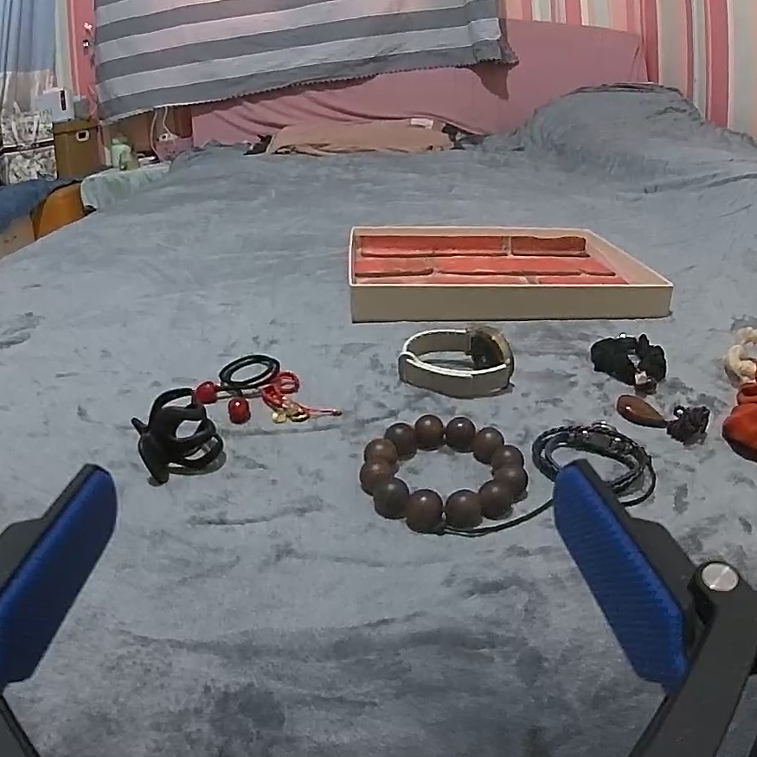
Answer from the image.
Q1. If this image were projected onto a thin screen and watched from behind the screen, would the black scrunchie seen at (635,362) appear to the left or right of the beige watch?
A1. left

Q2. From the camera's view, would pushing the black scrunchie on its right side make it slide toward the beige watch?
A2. yes

